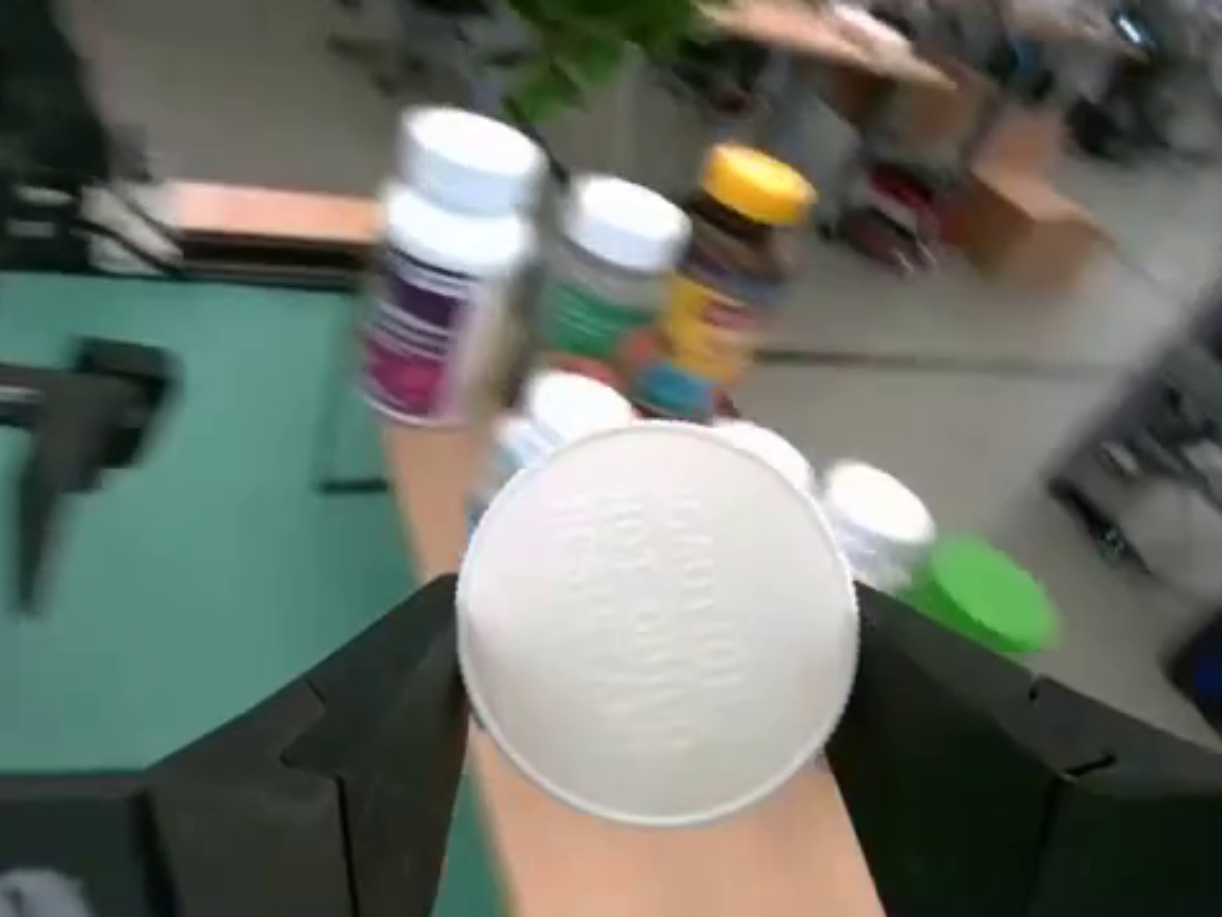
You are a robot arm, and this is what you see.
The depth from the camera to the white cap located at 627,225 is 35.0 centimeters.
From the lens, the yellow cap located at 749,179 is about 37.3 centimeters away.
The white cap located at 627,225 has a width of 5.2 centimeters.
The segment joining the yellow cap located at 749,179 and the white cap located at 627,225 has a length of 6.8 centimeters.
